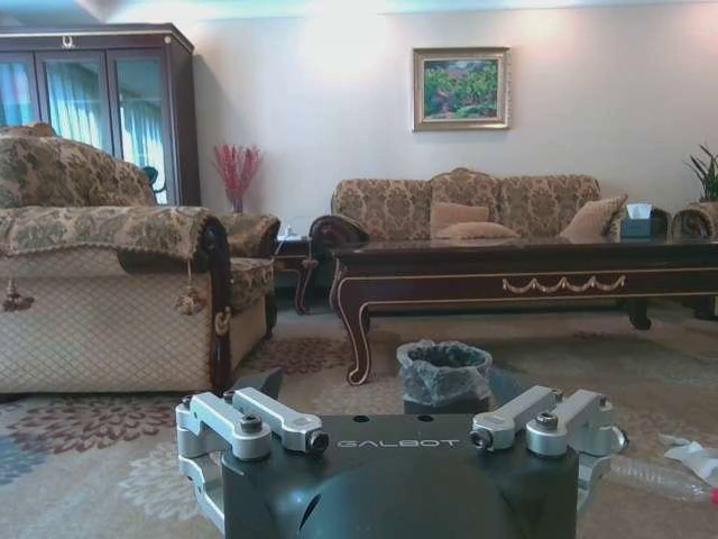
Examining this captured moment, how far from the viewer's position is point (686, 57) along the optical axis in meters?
3.593

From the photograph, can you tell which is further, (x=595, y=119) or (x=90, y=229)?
(x=595, y=119)

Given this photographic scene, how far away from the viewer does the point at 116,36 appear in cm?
318.2

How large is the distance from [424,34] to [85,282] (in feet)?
10.699

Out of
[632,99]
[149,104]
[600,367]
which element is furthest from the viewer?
[632,99]

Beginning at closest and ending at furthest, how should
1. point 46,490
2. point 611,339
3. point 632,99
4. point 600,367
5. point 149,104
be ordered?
1. point 46,490
2. point 600,367
3. point 611,339
4. point 149,104
5. point 632,99

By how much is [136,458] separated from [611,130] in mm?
4034

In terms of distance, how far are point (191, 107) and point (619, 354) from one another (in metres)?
3.466

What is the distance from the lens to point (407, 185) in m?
3.468

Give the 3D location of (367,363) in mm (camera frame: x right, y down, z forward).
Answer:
(24, 332, 1680)

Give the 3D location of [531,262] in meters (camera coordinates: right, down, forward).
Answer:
(0.626, -0.050, 1.623)

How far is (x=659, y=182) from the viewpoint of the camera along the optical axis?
12.086 ft

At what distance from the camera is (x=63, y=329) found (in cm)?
147.6

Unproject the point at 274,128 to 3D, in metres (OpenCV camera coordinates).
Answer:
(-0.725, -1.228, 3.685)

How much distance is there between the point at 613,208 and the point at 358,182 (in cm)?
180.9

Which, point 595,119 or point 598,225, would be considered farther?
point 595,119

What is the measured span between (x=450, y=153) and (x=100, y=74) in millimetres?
2758

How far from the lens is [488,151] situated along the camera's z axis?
368.9 cm

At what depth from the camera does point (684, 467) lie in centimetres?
106.5

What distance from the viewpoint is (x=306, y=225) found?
372.5 cm

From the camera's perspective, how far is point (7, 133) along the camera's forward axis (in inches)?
59.01

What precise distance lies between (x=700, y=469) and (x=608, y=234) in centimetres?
224.4
